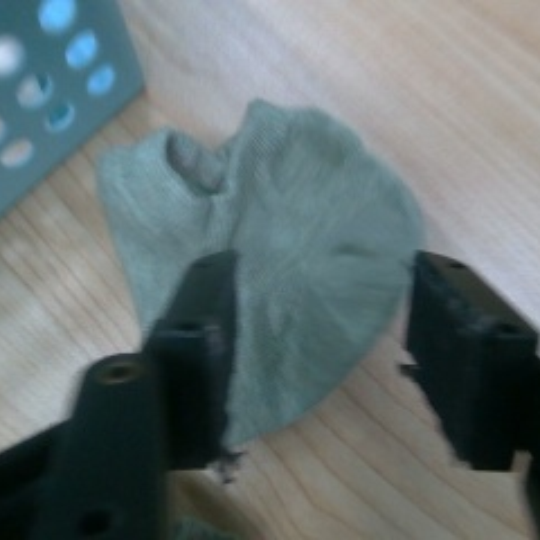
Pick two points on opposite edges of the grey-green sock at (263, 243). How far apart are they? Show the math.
Physical size ≈ 8.7 cm
Edges: (182, 132), (352, 364)
Size in pixels = √((352 − 182)² + (364 − 132)²) = 288 px
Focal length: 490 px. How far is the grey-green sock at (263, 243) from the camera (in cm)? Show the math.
Distance from the camera = focal length × physical size ÷ size in pixels = 490 × 8.7 ÷ 288 = 14.8 cm
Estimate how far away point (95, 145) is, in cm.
15.5
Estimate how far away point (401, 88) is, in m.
0.161
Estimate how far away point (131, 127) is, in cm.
15.6
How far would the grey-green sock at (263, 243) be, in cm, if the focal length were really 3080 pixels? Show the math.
Distance from the camera = focal length × physical size ÷ size in pixels = 3080 × 8.7 ÷ 288 = 93.0 cm
